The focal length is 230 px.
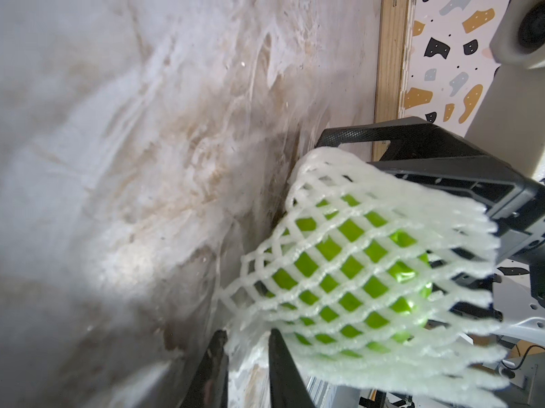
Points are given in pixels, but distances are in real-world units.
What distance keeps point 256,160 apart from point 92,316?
0.080 metres

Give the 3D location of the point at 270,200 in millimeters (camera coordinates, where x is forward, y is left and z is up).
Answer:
(121, 2, 1)

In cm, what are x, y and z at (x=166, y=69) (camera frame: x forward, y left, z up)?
(6.4, 3.0, 3.6)

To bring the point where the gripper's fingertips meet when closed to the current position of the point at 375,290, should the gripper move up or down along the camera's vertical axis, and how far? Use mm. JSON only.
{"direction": "up", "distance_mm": 24}

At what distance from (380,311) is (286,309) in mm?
34

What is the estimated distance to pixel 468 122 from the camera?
0.516 meters

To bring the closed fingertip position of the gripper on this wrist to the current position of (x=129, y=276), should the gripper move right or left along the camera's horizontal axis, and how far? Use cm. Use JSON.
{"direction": "left", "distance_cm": 3.0}

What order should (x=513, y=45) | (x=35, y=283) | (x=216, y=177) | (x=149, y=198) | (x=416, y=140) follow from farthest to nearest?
(x=416, y=140)
(x=513, y=45)
(x=216, y=177)
(x=149, y=198)
(x=35, y=283)

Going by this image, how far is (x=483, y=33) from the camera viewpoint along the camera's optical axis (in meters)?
0.462

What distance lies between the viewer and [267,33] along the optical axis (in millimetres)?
105

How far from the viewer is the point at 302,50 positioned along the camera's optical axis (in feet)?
0.450

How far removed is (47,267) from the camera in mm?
44

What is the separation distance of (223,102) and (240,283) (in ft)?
0.222

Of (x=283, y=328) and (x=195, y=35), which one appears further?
(x=283, y=328)

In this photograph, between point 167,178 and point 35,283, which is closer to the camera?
point 35,283

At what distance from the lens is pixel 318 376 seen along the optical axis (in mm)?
98

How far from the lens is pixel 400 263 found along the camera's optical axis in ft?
0.287

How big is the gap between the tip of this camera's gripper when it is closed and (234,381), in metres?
0.033

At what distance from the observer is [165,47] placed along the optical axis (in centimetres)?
6.3

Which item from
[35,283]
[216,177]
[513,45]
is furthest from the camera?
[513,45]

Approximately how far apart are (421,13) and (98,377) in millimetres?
663

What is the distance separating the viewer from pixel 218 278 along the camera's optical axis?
91mm

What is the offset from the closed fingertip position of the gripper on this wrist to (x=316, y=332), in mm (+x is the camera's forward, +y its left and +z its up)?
(-5, -26, 8)

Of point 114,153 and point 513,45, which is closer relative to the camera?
point 114,153

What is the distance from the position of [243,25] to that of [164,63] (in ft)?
0.143

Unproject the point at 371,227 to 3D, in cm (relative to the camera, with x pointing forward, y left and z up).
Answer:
(8.9, -3.6, -0.8)

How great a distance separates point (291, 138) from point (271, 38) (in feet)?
0.151
